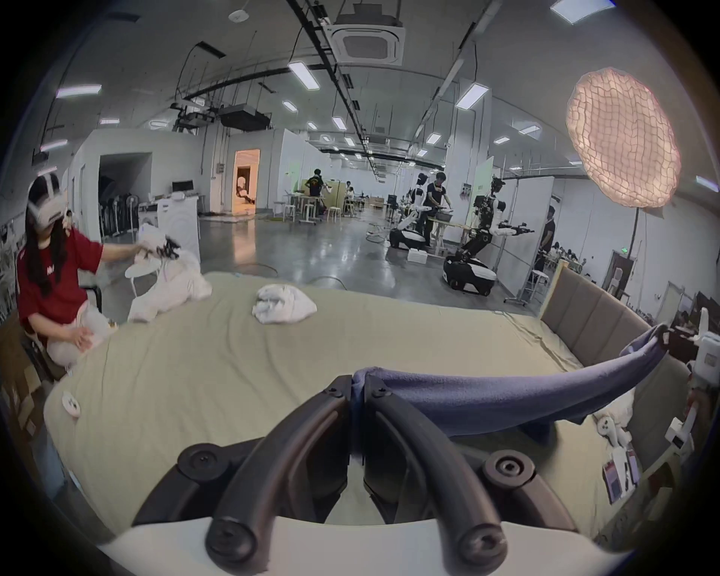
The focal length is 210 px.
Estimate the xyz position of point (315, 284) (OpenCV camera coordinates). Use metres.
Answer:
(-0.451, -0.040, 2.118)

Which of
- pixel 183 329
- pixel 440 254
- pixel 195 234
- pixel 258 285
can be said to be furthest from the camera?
pixel 440 254

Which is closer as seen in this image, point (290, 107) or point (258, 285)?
point (258, 285)

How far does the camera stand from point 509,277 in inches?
107.56

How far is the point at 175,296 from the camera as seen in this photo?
2.063ft

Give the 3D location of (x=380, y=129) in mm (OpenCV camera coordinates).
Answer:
(641, -5258, 5712)

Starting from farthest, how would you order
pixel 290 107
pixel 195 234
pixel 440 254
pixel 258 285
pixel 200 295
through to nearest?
pixel 290 107, pixel 440 254, pixel 195 234, pixel 258 285, pixel 200 295

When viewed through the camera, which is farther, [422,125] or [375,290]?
[422,125]

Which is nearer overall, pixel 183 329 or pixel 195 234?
pixel 183 329

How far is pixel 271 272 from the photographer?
2.29 metres

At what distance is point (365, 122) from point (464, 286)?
6400 millimetres

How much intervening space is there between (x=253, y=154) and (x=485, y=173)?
650.5cm

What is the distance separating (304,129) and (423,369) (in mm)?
7690

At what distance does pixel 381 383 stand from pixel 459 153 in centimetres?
642.7

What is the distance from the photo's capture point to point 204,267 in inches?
83.74

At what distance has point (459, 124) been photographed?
424.4cm

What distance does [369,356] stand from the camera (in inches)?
24.29

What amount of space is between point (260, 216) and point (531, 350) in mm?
6470

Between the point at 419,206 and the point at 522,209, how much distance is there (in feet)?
6.04

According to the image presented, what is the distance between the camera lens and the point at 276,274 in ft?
7.36

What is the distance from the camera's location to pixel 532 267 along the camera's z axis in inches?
85.51

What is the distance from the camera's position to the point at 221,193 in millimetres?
5632

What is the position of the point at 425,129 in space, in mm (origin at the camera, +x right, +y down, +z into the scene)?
(2066, -5036, 5312)
